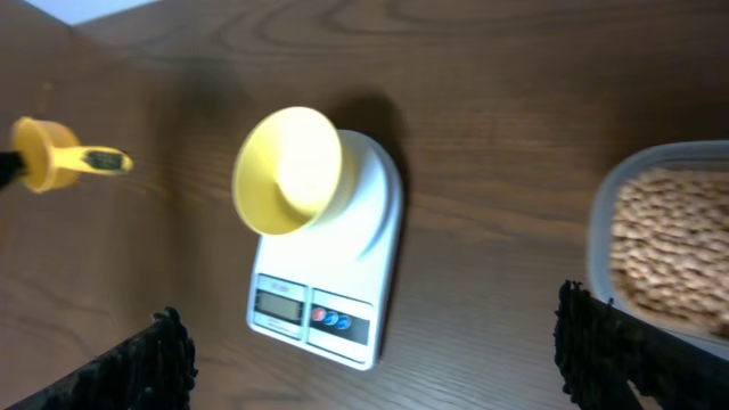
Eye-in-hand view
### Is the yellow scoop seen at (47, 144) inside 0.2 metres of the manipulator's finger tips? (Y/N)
N

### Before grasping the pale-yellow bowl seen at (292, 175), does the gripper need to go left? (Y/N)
Y

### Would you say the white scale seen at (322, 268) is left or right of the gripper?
left

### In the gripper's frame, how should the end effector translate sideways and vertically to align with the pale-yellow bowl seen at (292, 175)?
left: 0.072 metres and down: 0.060 metres

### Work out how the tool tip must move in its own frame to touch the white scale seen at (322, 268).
left: 0.038 metres, down: 0.135 metres and forward: 0.228 metres

